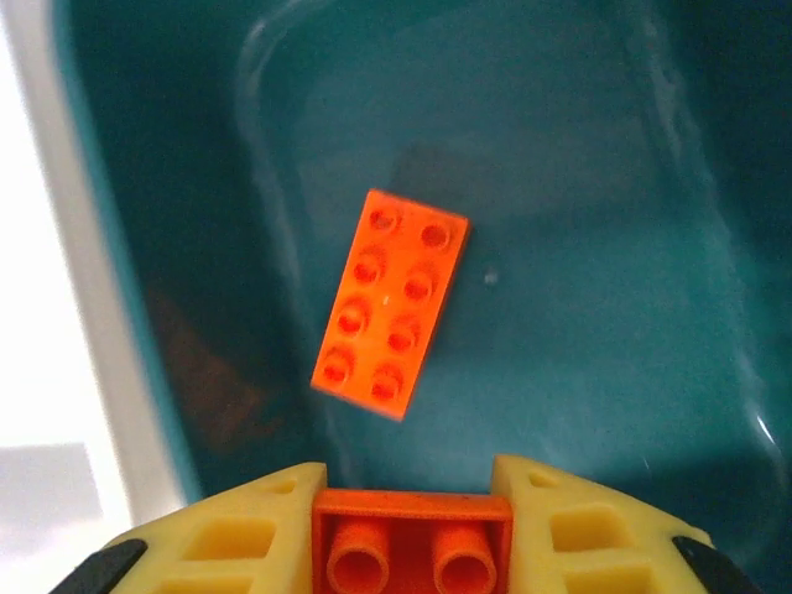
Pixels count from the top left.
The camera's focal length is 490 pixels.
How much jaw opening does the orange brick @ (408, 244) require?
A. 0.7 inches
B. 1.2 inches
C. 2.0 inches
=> B
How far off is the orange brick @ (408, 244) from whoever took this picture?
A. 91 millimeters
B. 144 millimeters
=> B
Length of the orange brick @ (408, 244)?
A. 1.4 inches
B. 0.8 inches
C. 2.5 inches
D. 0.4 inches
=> C
